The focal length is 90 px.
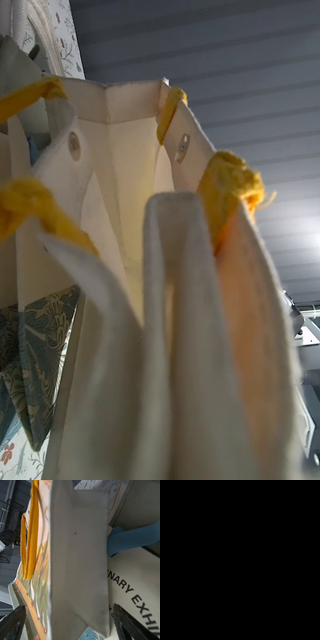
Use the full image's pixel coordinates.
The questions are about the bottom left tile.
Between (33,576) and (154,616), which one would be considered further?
(33,576)

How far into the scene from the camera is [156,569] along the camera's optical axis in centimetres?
12.3

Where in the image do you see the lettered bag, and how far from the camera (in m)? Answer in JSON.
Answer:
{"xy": [153, 583], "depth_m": 0.123}

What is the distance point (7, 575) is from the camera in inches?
26.28

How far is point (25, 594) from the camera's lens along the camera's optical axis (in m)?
0.174

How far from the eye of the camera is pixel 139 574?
0.138 metres

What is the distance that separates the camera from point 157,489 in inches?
5.08

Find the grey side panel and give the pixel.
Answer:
[77,549]

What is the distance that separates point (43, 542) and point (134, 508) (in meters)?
0.159

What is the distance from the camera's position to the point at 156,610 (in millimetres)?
117

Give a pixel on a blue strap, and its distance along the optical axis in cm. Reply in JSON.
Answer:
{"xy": [153, 528], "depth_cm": 11.8}

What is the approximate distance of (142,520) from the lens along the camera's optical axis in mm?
150

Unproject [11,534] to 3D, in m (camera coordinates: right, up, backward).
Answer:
(-0.328, 0.114, -0.389)

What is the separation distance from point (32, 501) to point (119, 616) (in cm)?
15.7

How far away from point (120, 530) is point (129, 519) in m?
0.022

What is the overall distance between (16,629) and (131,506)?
0.743 feet

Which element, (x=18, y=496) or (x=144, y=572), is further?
(x=18, y=496)

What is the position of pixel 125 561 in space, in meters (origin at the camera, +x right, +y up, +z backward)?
(0.074, -0.001, -0.159)

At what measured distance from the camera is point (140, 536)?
0.422 ft

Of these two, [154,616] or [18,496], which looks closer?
[154,616]
